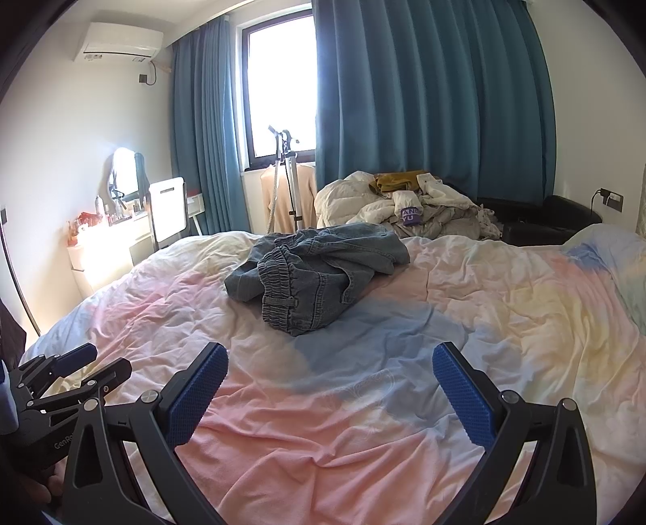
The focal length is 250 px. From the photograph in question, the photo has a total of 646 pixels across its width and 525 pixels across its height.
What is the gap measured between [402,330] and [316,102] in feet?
5.14

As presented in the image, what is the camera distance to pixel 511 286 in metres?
0.46

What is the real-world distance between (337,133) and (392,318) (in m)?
1.42

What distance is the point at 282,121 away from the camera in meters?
1.65

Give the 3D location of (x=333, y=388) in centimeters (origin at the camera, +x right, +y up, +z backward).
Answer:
(0.6, -14.9, -29.3)

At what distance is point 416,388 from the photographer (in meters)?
0.28

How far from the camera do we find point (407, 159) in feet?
4.66

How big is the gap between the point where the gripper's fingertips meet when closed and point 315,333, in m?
0.28

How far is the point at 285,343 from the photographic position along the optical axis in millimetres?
380

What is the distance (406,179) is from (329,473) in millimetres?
1192

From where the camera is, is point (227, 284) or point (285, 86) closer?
point (227, 284)

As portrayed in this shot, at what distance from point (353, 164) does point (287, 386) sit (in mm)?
1494

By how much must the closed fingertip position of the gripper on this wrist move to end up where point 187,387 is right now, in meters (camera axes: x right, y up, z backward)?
(-0.054, -0.007, 0.054)

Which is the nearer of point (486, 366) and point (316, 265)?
point (486, 366)

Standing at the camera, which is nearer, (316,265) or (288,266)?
(288,266)

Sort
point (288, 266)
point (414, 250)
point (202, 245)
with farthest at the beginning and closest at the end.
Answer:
point (202, 245) > point (414, 250) > point (288, 266)

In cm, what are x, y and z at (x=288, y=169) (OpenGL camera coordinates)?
(-23.9, 60.5, -136.1)

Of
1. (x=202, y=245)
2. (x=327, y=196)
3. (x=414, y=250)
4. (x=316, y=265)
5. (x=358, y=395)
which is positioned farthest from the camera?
(x=327, y=196)

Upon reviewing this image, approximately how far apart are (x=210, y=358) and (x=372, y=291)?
0.42 meters

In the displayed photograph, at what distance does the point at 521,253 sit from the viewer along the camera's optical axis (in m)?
0.55

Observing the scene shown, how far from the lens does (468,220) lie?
105.3 centimetres

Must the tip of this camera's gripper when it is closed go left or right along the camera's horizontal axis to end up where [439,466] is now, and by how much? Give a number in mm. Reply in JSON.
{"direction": "right", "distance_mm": 113}

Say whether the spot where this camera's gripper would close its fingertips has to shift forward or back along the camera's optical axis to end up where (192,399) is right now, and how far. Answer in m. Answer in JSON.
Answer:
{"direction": "back", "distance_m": 0.054}

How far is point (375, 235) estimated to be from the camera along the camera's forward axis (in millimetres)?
588

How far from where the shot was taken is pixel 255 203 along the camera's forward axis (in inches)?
72.49

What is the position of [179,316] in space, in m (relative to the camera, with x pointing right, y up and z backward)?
(-0.308, -0.091, -0.438)

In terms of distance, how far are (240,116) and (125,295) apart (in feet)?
5.70
